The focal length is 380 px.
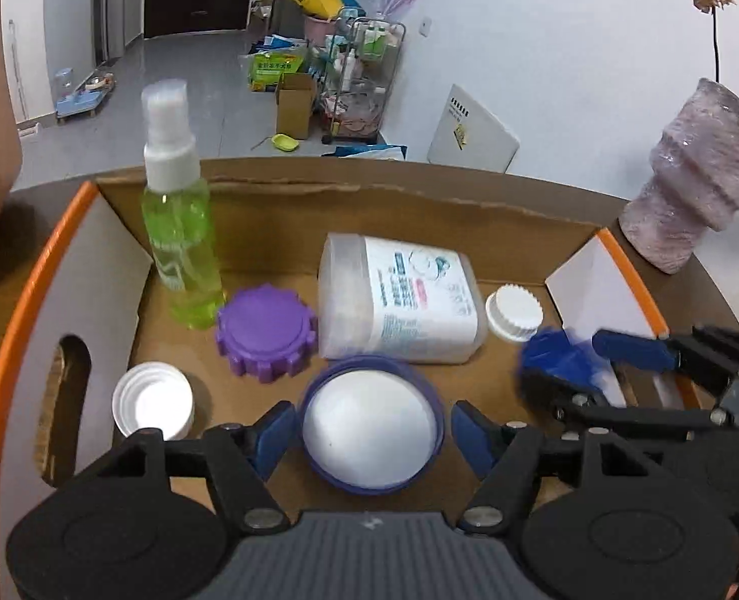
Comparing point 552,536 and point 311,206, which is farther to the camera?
point 311,206

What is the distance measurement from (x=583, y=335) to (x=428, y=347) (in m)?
0.13

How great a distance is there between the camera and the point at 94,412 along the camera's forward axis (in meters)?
0.13

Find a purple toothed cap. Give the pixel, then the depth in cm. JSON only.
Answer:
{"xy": [266, 340], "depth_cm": 17.9}

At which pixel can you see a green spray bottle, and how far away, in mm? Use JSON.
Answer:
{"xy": [183, 262], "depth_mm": 154}

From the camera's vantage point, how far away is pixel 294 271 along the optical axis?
0.23 meters

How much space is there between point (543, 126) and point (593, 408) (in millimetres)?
900

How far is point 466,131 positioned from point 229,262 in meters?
1.09

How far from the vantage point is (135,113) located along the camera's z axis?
1.76 metres

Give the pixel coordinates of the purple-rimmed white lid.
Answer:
[372, 425]

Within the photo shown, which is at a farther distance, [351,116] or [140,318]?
[351,116]

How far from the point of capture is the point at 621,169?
2.003 ft

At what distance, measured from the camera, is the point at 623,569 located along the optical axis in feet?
0.12

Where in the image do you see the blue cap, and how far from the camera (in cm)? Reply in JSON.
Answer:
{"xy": [561, 360], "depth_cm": 19.3}

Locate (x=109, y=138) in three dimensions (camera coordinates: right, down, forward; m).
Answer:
(-1.431, -0.906, 1.569)

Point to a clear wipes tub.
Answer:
[402,307]

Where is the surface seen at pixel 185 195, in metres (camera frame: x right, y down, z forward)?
(-0.073, -0.042, 0.134)

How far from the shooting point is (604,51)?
1.878ft

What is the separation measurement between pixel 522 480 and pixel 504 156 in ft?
3.39

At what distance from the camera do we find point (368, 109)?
1.71m

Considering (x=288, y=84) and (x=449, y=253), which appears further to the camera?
(x=288, y=84)

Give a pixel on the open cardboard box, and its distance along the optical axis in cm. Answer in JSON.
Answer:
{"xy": [326, 191], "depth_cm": 19.0}

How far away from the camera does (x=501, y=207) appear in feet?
0.70
